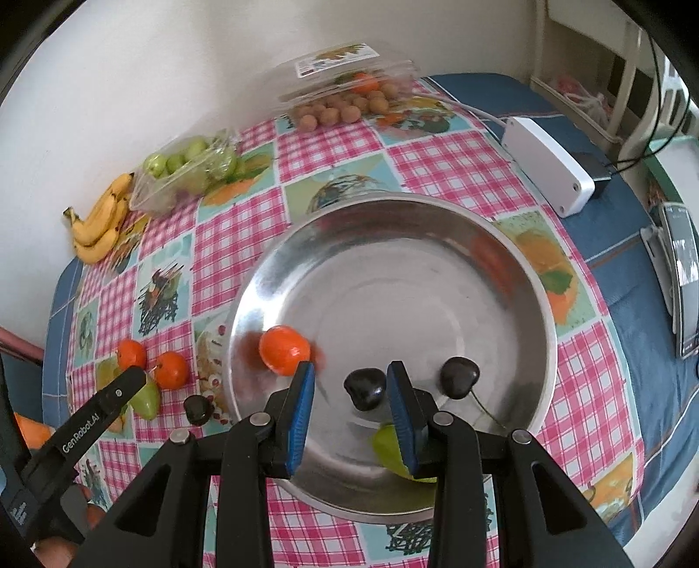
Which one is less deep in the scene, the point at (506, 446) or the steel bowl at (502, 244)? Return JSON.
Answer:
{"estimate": "point at (506, 446)"}
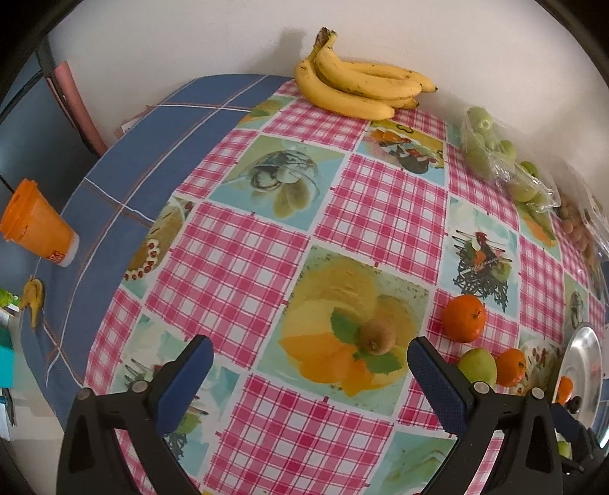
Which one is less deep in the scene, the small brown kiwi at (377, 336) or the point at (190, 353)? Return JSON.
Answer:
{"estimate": "point at (190, 353)"}
